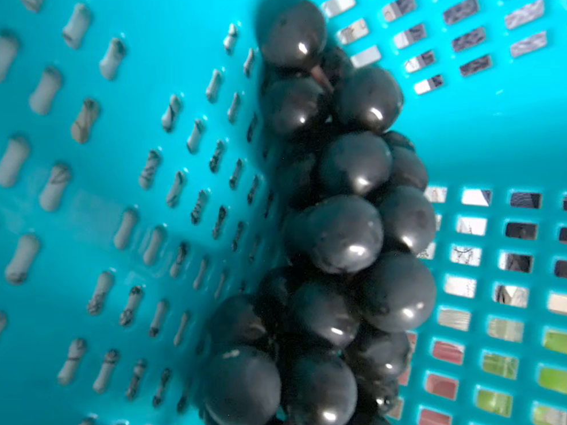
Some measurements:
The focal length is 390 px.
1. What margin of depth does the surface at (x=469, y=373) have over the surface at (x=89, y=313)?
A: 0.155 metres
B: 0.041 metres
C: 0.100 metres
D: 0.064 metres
D
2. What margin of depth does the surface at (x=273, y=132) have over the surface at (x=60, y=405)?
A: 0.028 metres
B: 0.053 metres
B
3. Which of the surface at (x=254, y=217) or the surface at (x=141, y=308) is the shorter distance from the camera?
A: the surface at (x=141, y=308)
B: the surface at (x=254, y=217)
A
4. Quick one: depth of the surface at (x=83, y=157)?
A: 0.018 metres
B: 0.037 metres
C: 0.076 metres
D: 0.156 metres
C
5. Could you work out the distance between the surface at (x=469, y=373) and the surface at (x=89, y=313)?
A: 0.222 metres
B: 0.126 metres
B
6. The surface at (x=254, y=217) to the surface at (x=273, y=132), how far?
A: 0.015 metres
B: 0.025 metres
B
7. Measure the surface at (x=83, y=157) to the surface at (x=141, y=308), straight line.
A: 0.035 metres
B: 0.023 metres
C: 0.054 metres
A
